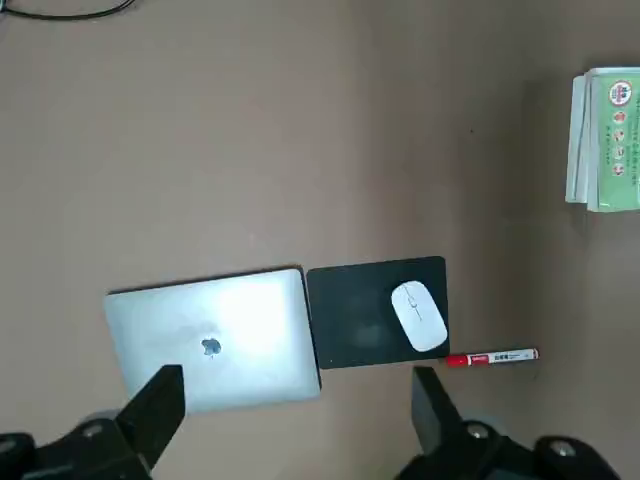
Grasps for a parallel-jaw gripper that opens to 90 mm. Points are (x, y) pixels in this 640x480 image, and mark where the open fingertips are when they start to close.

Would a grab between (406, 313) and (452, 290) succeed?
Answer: No

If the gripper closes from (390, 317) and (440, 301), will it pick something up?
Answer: Yes

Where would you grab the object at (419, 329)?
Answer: [[394, 324], [440, 302]]

